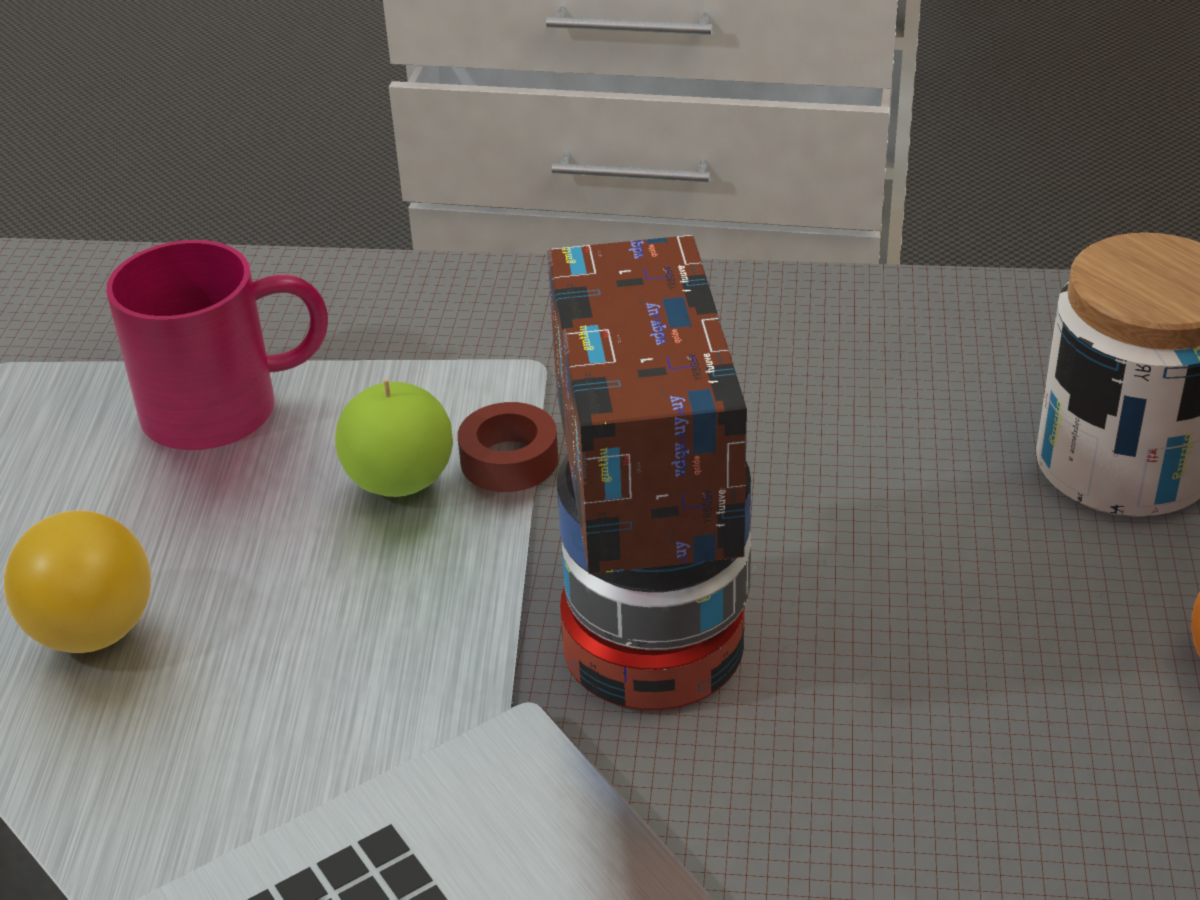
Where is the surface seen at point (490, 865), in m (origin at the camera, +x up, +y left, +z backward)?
(-0.170, 0.045, -0.737)

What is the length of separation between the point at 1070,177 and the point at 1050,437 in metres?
2.157

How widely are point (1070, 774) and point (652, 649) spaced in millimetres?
189

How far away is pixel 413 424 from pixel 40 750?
23.6 cm

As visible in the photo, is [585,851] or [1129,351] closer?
[585,851]

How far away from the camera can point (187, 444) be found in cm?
97.2

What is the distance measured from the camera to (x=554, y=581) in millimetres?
888

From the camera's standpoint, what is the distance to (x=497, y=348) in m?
1.041

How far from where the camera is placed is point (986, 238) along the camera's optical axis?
282.1 cm

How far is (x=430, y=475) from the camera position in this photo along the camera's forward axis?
918mm

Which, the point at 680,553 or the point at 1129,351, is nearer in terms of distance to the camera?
the point at 680,553

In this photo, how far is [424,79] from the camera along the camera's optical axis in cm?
202.6

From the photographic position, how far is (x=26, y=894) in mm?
591

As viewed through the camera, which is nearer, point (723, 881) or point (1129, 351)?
point (723, 881)

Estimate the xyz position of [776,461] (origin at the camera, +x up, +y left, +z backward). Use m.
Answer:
(-0.006, -0.093, -0.953)

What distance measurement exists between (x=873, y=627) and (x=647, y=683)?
0.122 meters

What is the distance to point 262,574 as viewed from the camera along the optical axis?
0.896 m
